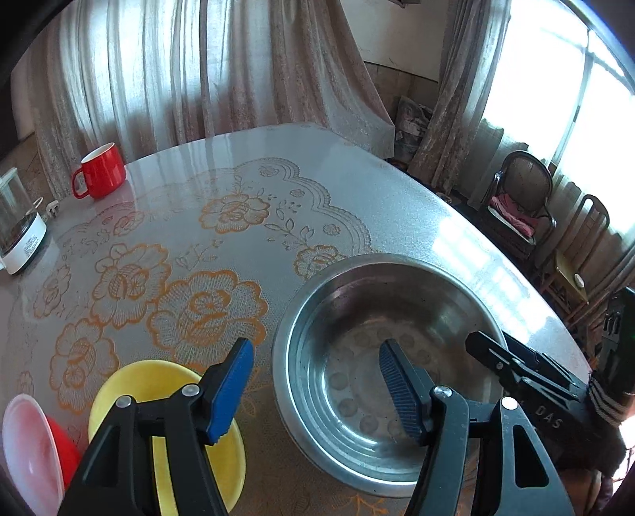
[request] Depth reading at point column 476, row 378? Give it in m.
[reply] About 0.146 meters.
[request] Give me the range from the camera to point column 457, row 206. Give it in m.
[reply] About 1.795 meters.
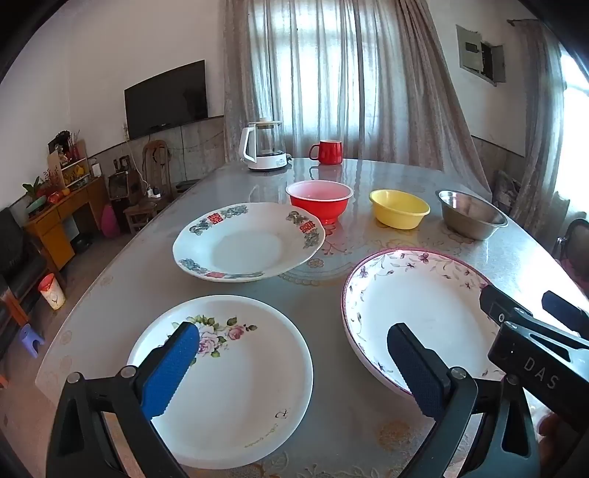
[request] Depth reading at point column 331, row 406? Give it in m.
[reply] About 0.141 meters.
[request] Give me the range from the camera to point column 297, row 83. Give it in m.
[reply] About 1.407 meters.
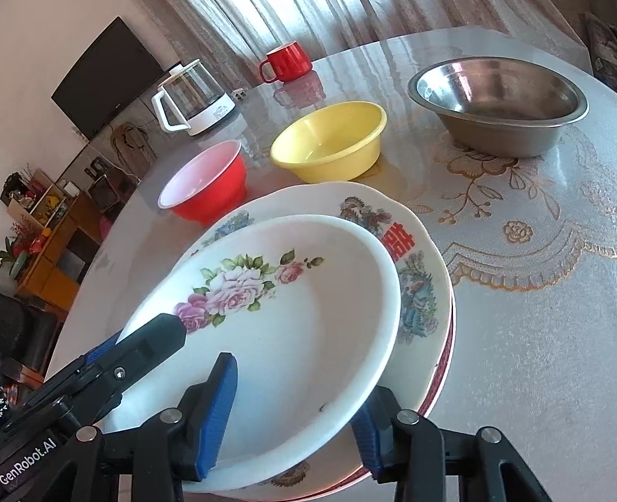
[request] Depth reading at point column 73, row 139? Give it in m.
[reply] About 1.812 meters.
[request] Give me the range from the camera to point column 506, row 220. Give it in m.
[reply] About 0.166 meters.
